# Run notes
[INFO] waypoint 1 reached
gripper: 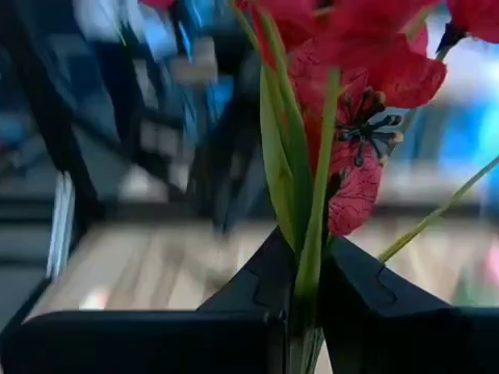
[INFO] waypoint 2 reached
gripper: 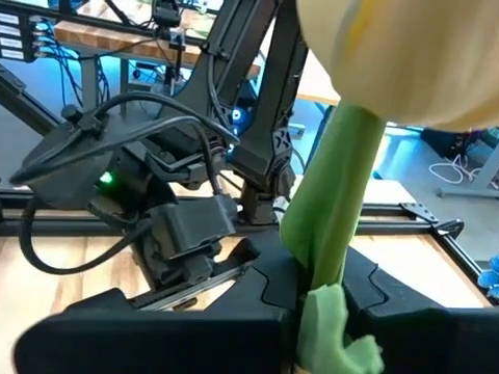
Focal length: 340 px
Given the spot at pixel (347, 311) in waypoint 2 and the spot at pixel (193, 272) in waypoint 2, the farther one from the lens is the spot at pixel (193, 272) in waypoint 2.
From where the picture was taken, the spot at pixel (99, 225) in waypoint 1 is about 631 mm away.
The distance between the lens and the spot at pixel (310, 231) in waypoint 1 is 85 mm.
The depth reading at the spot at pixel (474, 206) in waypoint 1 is 584 mm.
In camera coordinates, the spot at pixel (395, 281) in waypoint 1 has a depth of 65 mm.
